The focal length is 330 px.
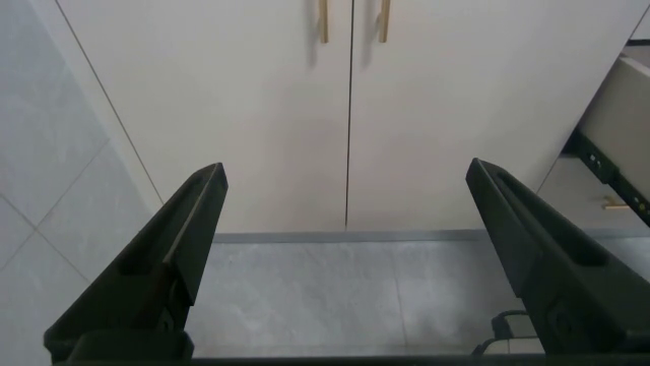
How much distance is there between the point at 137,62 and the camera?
18.82 inches

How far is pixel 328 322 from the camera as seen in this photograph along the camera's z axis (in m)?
0.721

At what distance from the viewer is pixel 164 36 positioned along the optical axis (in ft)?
1.482

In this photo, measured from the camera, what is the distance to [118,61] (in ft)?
1.565

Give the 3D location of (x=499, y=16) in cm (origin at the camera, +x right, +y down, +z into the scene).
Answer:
(23.9, -22.8, 44.2)

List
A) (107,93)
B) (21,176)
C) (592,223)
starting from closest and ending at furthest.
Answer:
(21,176) < (107,93) < (592,223)

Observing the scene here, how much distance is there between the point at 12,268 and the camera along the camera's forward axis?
1.395 feet

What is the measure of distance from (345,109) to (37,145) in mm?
450

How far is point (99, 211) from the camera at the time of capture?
1.869 feet

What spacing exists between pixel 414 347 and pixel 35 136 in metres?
0.754

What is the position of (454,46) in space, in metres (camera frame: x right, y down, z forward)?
(0.188, -0.199, 0.469)

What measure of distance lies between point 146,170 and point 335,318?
1.630 feet

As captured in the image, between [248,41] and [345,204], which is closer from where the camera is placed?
[248,41]

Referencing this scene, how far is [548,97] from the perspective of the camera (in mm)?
530

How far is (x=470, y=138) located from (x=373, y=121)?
184 millimetres

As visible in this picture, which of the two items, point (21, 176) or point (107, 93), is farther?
point (107, 93)

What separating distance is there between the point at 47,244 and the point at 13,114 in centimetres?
18.5

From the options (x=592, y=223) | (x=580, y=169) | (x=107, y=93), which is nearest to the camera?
(x=107, y=93)

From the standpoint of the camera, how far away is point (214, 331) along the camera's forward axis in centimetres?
70.0

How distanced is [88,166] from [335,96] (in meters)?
0.426

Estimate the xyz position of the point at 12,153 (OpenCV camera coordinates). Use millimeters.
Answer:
(-405, -41, 425)

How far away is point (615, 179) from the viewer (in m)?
0.517

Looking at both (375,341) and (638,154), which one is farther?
(375,341)
